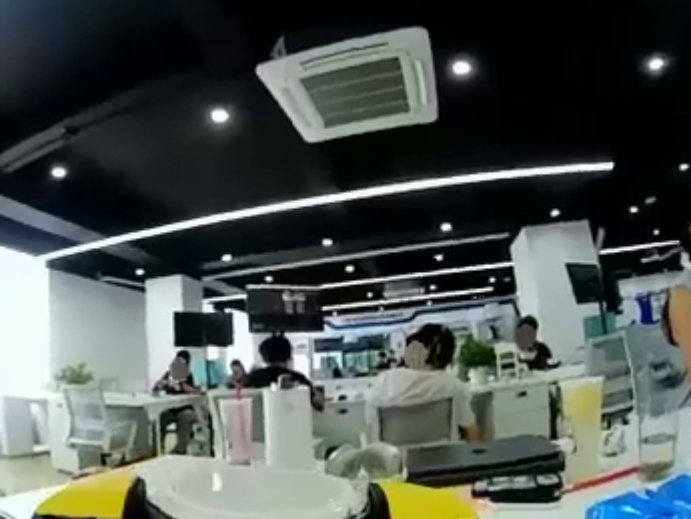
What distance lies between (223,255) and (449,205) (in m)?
3.07

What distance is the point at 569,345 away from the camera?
437.1 centimetres

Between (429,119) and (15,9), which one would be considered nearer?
(15,9)

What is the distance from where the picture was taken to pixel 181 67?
8.036ft

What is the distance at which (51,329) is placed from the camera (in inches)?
161.48

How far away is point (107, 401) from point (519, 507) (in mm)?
3166

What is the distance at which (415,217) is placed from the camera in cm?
520.0

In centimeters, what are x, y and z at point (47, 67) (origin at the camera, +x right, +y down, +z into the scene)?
(-185.8, -134.8, 206.7)

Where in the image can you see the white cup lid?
[253, 499]

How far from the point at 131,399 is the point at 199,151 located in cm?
219.6

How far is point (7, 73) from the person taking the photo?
196.4 cm

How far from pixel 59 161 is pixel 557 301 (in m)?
5.48

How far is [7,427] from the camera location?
2.84 meters

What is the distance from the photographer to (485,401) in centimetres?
249.0

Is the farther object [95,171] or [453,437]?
[95,171]

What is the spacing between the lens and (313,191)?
171.35 inches

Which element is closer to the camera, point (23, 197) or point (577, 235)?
point (23, 197)

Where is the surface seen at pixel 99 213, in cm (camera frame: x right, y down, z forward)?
(-271.5, -56.9, 414.4)
